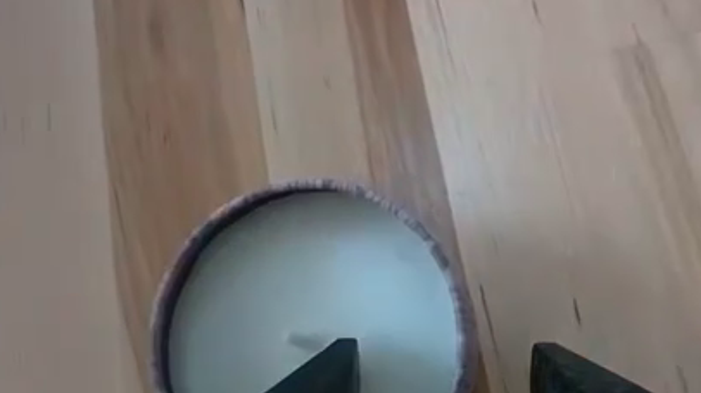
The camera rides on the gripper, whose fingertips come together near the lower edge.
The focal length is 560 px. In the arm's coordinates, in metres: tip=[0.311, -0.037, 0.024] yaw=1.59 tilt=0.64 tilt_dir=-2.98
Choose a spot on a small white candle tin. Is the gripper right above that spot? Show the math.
Small white candle tin: at (306, 326)
Going straight down, the gripper lands at: (448, 379)
Gap right in the picture ≈ -0.027 m
Gap up in the picture ≈ 0.011 m
Picture right, in the arm's axes = (cos(yaw), sin(yaw)) = (cos(1.59), sin(1.59)) = (-0.019, 1.000)
Picture up, in the arm's axes = (-sin(yaw), cos(yaw)) = (-1.000, -0.019)
Move = gap right · picture right + gap up · picture up = -0.027 · (-0.019, 1.000) + 0.011 · (-1.000, -0.019) = (-0.010, -0.027) m
Goal = tip + move = (0.311, -0.037) + (-0.010, -0.027) = (0.301, -0.064) m
Distance to move = √((-0.010)² + (-0.027)²) = 0.029 m
Lined up (within 0.02 m)? 0.029 ≥ 0.02, so no
